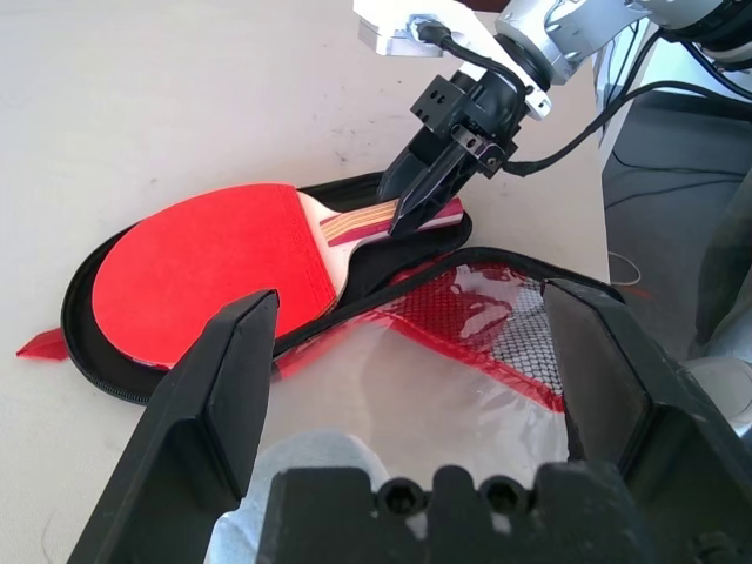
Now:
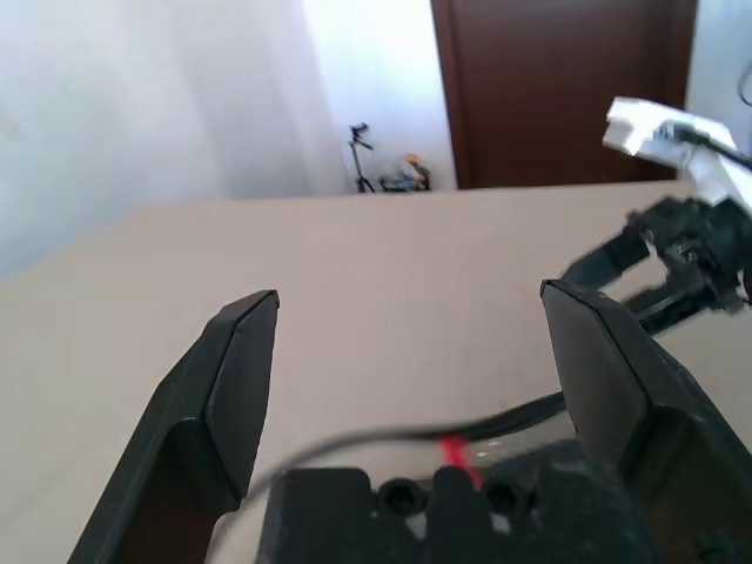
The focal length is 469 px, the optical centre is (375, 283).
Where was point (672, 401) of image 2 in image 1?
on the gripper
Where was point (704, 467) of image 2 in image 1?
on the gripper
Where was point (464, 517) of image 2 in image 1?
on the gripper
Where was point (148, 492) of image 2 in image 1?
on the gripper
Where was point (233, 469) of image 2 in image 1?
on the gripper
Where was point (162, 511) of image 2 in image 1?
on the gripper
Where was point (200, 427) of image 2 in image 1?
on the gripper
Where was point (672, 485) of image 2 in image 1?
on the gripper
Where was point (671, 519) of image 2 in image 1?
on the gripper
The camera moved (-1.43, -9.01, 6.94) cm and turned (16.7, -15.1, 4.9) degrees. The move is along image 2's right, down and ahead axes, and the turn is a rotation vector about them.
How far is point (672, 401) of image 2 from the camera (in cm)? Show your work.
Match in image 1: it moves with the camera, so can't triangulate
Depth by eye ≈ 7.7 cm
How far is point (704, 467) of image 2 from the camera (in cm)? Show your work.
Match in image 1: it moves with the camera, so can't triangulate
Depth by eye ≈ 7.2 cm
